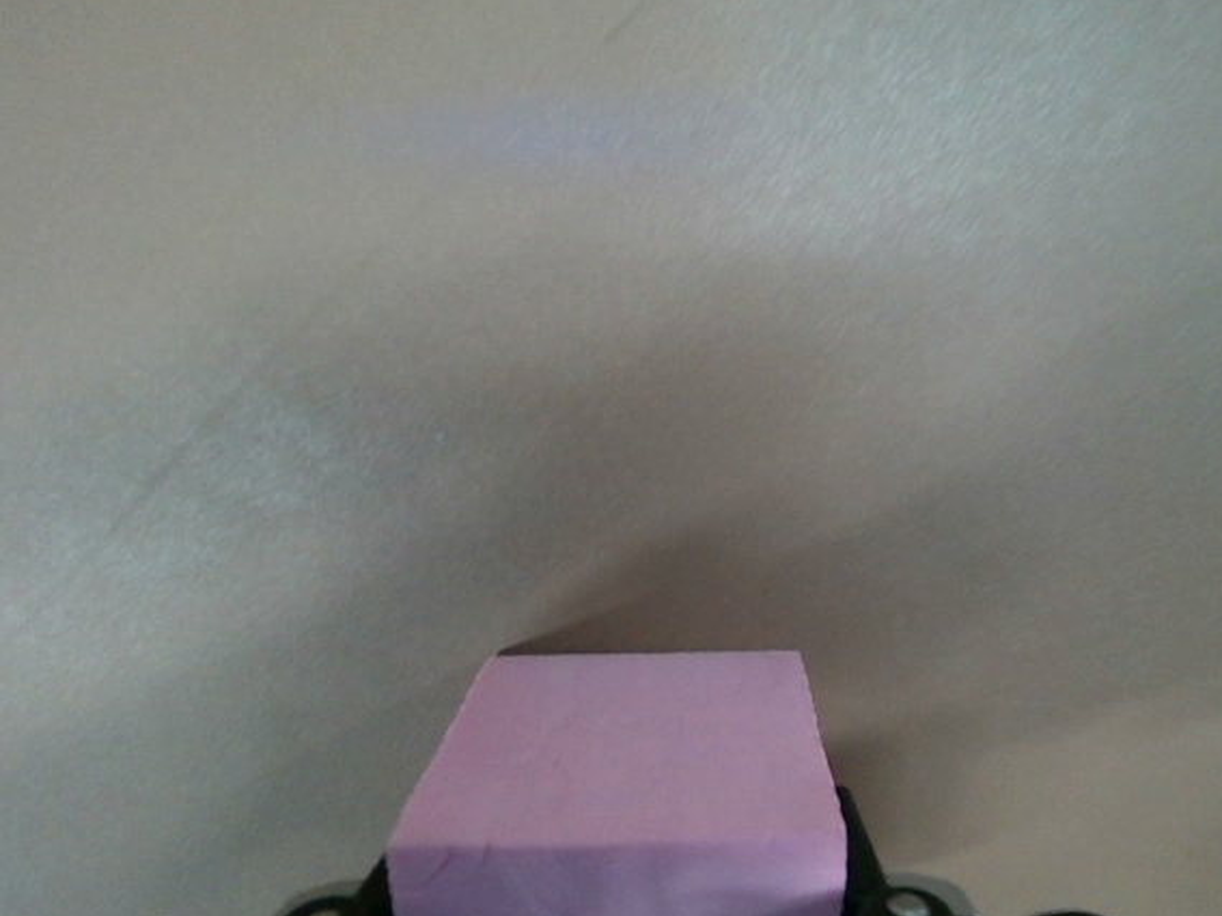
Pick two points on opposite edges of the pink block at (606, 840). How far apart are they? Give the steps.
True size: about 6.0 cm
Edge pixels: (391, 840), (843, 840)
Apparent size = 843 - 391 = 452 px
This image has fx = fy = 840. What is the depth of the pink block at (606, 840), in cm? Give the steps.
Depth = focal length * true size / apparent size = 840 * 6.0 / 452 = 11.2 cm
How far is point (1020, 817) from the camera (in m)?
0.18
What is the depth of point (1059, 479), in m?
0.16
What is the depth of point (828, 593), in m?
0.17
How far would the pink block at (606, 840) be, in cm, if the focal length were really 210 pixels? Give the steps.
Depth = focal length * true size / apparent size = 210 * 6.0 / 452 = 2.8 cm
